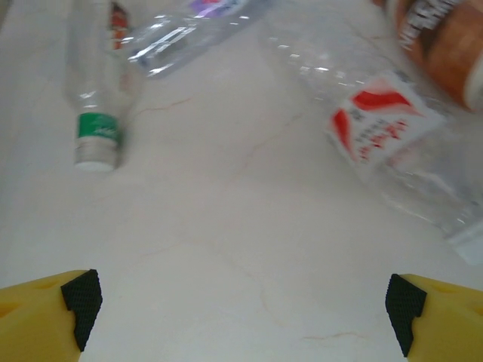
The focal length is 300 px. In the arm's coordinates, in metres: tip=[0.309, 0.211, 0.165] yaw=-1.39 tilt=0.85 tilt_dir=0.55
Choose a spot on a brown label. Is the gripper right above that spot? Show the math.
Brown label: at (445, 45)
Where the gripper would land: (317, 281)
Gap right in the image ≈ 0.098 m
Gap up in the image ≈ 0.143 m
Image right, in the arm's axes = (cos(yaw), sin(yaw)) = (cos(-1.39), sin(-1.39)) = (0.180, -0.984)
Image up, in the arm's axes = (-sin(yaw), cos(yaw)) = (0.984, 0.180)
Move = gap right × image right + gap up × image up = 0.098 × (0.180, -0.984) + 0.143 × (0.984, 0.180) = (0.158, -0.071) m
New position = tip + move = (0.309, 0.211) + (0.158, -0.071) = (0.467, 0.140) m
Length of the move = √(0.158² + (-0.071)²) = 0.173 m
Lined up (within 0.02 m)? 0.173 ≥ 0.02, so no
